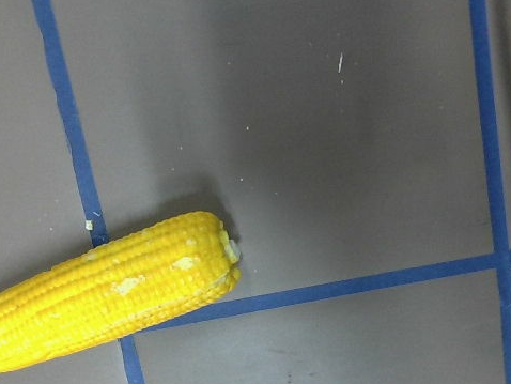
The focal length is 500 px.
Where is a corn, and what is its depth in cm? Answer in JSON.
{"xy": [150, 277], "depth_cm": 25.2}
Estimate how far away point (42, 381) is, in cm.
30.8
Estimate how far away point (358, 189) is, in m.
0.300
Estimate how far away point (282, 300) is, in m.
0.310
